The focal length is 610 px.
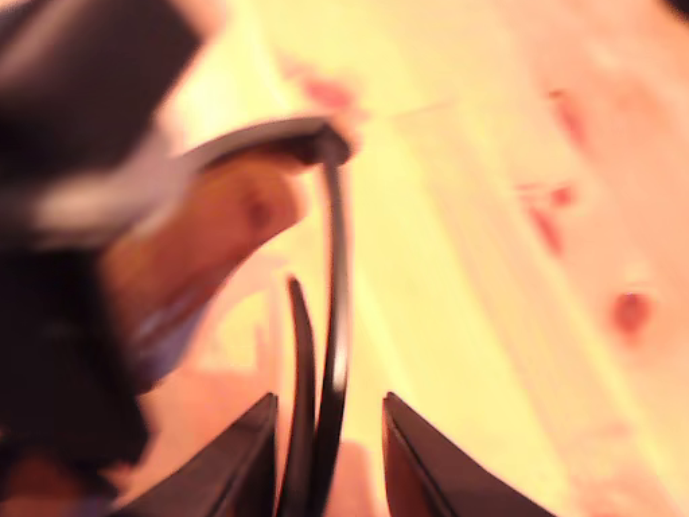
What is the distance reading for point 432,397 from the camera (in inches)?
10.36

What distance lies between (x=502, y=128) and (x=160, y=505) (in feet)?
0.981

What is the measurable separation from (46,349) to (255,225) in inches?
2.51

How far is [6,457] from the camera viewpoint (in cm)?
11.6

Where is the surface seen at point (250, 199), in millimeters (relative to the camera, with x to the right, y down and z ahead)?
(-23, -15, 151)

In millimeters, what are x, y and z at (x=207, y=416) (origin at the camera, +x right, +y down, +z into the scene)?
(-56, 65, 246)

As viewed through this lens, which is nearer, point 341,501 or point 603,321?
point 341,501

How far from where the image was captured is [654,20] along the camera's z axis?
397 mm

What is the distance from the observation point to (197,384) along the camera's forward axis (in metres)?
0.251

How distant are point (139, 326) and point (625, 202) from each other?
277mm

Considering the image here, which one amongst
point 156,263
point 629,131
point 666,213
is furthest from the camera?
point 629,131

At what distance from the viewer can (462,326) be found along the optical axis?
0.923 feet

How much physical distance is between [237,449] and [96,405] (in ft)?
0.126

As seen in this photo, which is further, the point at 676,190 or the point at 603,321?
the point at 676,190

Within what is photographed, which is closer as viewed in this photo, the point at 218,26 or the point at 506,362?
the point at 506,362

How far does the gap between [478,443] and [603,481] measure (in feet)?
0.178

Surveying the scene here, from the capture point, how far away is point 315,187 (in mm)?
306

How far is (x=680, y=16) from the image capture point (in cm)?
40.2

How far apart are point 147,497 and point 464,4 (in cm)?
36.5

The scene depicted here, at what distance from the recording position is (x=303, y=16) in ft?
1.179

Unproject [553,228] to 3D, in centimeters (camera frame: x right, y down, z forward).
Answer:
(10.6, -1.5, 31.4)

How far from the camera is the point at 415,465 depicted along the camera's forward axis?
0.327 feet

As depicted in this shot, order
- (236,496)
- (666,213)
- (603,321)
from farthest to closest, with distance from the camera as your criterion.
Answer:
(666,213) > (603,321) > (236,496)
